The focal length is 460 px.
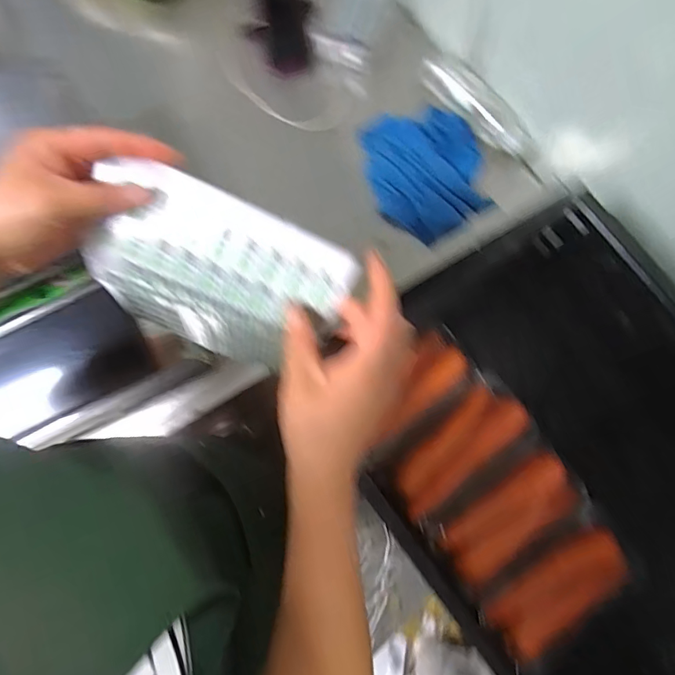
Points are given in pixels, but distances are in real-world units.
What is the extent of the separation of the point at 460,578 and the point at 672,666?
0.293 metres

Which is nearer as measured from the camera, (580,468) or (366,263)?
(366,263)

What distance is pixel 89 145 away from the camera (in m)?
0.309

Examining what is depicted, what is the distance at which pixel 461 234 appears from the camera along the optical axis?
668mm

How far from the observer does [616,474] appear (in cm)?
72.8

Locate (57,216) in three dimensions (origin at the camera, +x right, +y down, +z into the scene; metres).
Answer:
(-0.191, -0.083, 0.313)

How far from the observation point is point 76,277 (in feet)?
1.910

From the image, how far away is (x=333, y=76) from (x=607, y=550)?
0.801m

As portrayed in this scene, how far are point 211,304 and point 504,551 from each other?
1.592ft

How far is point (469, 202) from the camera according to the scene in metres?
0.688

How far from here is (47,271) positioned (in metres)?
0.558

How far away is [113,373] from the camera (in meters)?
0.584

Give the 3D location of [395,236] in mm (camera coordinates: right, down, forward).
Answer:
(88, -155, 702)

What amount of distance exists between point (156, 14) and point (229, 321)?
2.416 ft

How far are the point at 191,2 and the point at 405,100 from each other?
0.399 metres

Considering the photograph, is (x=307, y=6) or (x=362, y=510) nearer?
(x=307, y=6)

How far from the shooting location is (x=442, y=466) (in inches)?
24.27

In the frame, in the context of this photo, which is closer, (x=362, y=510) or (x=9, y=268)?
(x=9, y=268)

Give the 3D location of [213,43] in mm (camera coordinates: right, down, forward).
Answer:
(-223, -526, 820)

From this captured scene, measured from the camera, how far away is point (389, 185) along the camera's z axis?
2.310 feet

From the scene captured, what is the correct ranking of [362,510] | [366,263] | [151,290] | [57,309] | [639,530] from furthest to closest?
[362,510] > [639,530] > [57,309] > [151,290] > [366,263]

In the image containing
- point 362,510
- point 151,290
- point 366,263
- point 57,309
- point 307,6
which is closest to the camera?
point 366,263

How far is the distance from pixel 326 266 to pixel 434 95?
548 millimetres
